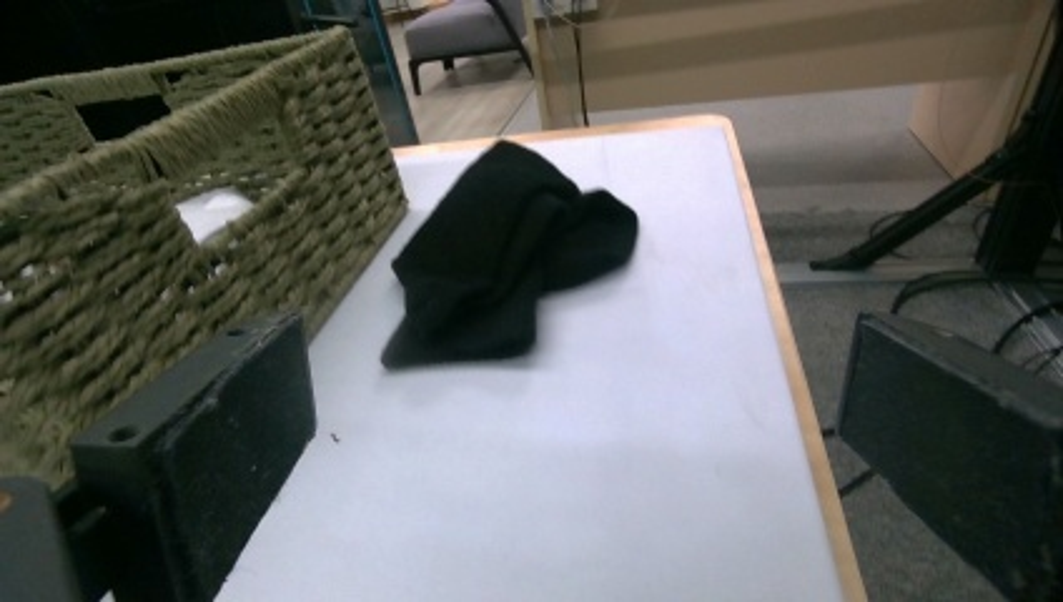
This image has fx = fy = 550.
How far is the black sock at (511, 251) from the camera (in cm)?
27.0
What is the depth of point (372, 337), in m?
0.27
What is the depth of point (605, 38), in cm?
140.5
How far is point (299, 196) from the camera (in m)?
0.27
